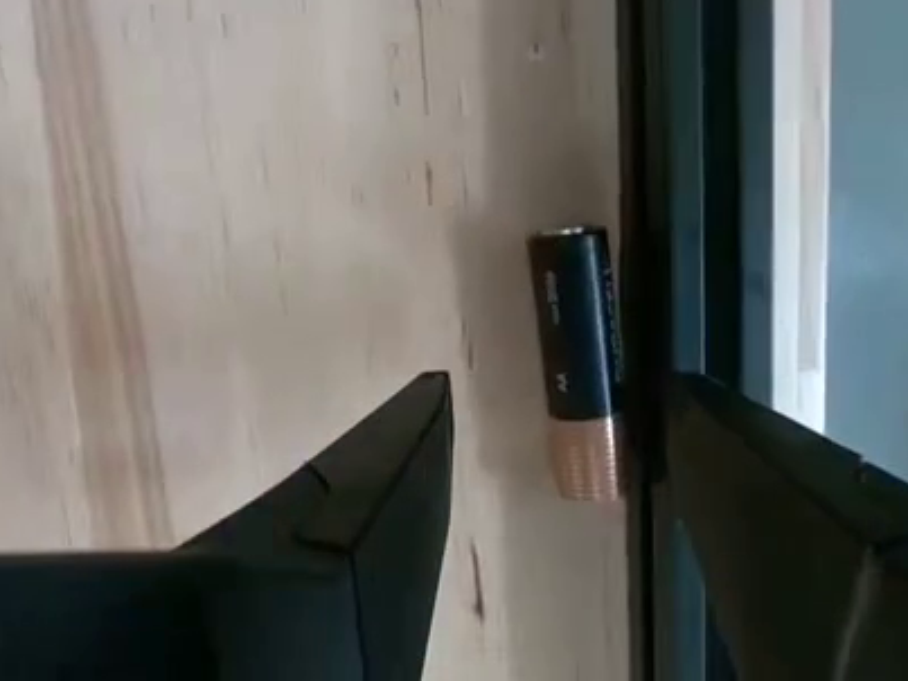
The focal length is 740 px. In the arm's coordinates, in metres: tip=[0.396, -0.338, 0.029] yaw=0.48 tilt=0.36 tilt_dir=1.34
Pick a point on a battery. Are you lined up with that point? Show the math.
Battery: at (580, 359)
Where the gripper would land: (530, 366)
Gap right in the picture ≈ 0.008 m
Gap up in the picture ≈ 0.002 m
Picture right, in the arm's axes = (cos(yaw), sin(yaw)) = (cos(0.48), sin(0.48)) = (0.887, 0.462)
Picture up, in the arm's axes = (-sin(yaw), cos(yaw)) = (-0.462, 0.887)
Move = gap right · picture right + gap up · picture up = 0.008 · (0.887, 0.462) + 0.002 · (-0.462, 0.887) = (0.006, 0.005) m
New position = tip + move = (0.396, -0.338) + (0.006, 0.005) = (0.402, -0.333) m
Length of the move = √(0.006² + 0.005²) = 0.008 m
Lined up (within 0.02 m)? 0.008 < 0.02, so yes
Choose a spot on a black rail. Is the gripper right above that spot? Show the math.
Black rail: at (645, 165)
Where the gripper would land: (530, 366)
Gap right in the picture ≈ 0.021 m
Gap up in the picture ≈ 0.036 m
Picture right, in the arm's axes = (cos(yaw), sin(yaw)) = (cos(0.48), sin(0.48)) = (0.887, 0.462)
Picture up, in the arm's axes = (-sin(yaw), cos(yaw)) = (-0.462, 0.887)
Move = gap right · picture right + gap up · picture up = 0.021 · (0.887, 0.462) + 0.036 · (-0.462, 0.887) = (0.002, 0.042) m
New position = tip + move = (0.396, -0.338) + (0.002, 0.042) = (0.398, -0.296) m
Length of the move = √(0.002² + 0.042²) = 0.042 m
Lined up (within 0.02 m)? 0.042 ≥ 0.02, so no
